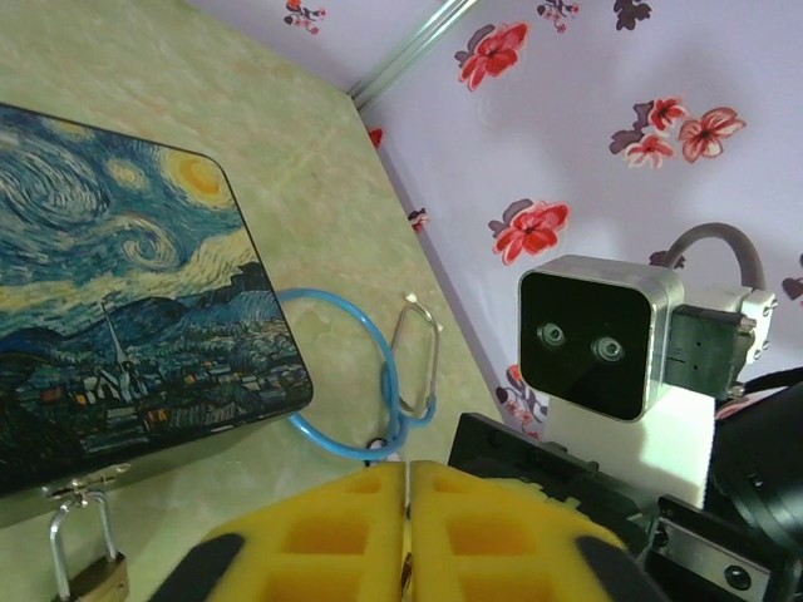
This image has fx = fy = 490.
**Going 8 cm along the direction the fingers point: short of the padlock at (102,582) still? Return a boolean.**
false

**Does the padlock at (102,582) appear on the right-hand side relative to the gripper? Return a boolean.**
false

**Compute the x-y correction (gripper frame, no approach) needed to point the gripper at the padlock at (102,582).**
13.5 cm left; 14.2 cm down

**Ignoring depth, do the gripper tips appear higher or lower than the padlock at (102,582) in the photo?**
higher

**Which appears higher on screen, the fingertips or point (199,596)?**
the fingertips

